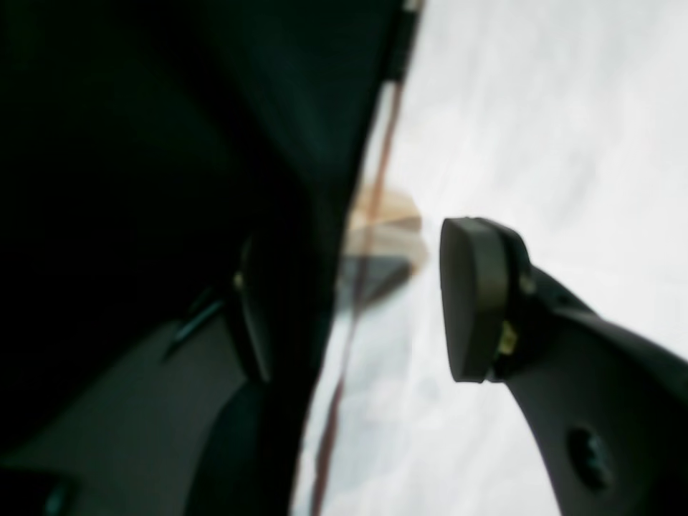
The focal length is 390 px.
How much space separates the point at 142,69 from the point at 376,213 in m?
0.07

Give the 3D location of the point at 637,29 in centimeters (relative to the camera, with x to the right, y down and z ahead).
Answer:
(9.4, -7.3, 11.7)

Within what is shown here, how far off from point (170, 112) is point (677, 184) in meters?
0.17

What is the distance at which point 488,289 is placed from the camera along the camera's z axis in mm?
78

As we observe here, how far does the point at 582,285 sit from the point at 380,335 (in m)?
0.07

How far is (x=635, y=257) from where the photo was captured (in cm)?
13.3

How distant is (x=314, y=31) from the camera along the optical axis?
0.11 meters

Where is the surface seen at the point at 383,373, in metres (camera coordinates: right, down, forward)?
(0.013, 0.038, 0.126)

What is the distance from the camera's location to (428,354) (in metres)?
0.13

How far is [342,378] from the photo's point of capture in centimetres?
12.5

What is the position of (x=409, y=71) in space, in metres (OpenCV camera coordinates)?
(0.019, -0.054, 0.112)

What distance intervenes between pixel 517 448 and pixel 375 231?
9.6 cm

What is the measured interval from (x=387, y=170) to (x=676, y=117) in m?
0.10

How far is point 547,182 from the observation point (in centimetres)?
12.3

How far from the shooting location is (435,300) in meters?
0.12

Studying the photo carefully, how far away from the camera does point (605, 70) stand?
4.65 inches

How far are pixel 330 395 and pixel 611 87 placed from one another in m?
0.14

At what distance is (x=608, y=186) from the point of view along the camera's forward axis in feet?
0.41
